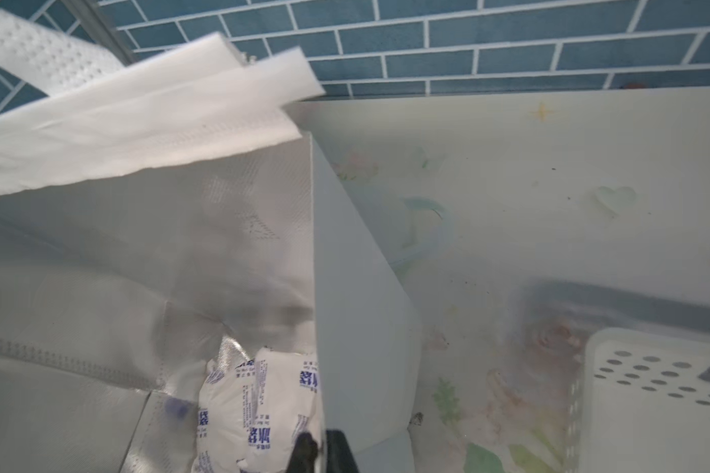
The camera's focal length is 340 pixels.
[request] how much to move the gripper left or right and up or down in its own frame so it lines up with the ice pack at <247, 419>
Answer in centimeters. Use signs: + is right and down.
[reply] [-6.3, 19.0]
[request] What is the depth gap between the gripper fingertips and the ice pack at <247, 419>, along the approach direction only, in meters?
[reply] 0.160
